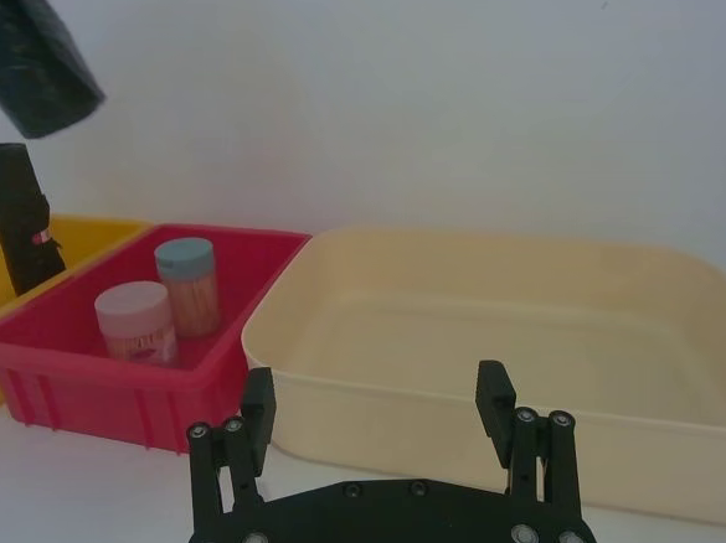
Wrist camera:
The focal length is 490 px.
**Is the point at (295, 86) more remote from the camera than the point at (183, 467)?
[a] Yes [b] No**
[a]

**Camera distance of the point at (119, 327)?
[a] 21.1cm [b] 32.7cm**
[b]

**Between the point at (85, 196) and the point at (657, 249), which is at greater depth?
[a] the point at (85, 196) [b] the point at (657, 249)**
[a]

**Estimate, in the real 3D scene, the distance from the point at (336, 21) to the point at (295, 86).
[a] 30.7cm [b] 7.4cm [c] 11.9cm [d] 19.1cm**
[b]

